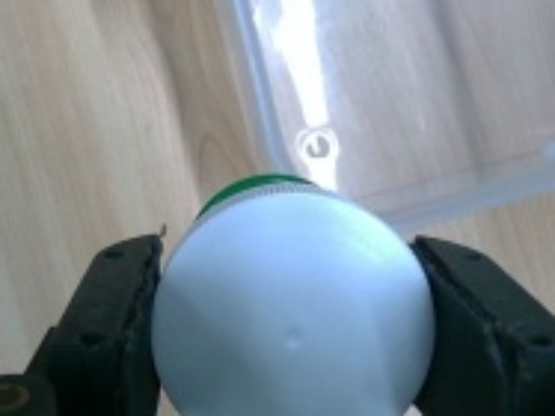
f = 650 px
Query: Work out how far the spot at pixel [99, 343] is from the white bottle at [292, 343]. Give it in mm.
Result: About 26mm apart.
Query: Let me know the depth of the white bottle at [292, 343]. Give it in mm.
Result: The white bottle at [292, 343] sits about 84mm away.
Query: Which is the more faraway one, the spot at pixel [274, 200] or the spot at pixel [327, 129]?
Result: It would be the spot at pixel [327, 129].
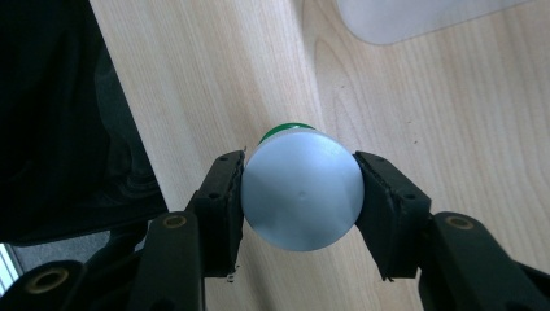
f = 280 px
Query: Work out how far the can at [301, 195] is from the spot at pixel [509, 230]. Give it in mm.
Result: About 194mm apart.
Query: Let me know the depth of the can at [301, 195]. Give it in mm.
Result: The can at [301, 195] sits about 85mm away.
Query: Which is the more faraway one, the spot at pixel [61, 138] or the spot at pixel [432, 49]?
Result: It would be the spot at pixel [61, 138].
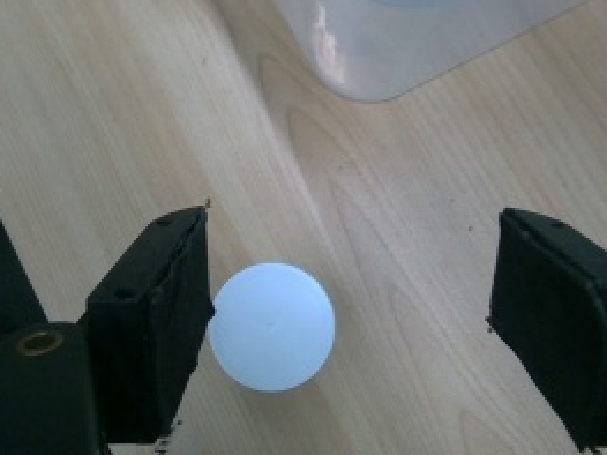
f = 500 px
Query: Work out how far the white cap at [268, 326] is from the spot at pixel [158, 213]. Give it in mm.
Result: About 86mm apart.
Query: Let me know the depth of the spot at pixel [414, 416]. Give it in mm.
Result: The spot at pixel [414, 416] sits about 208mm away.
Query: Which is the more faraway one, the white cap at [268, 326] or the spot at pixel [321, 185]?
Result: It would be the spot at pixel [321, 185].
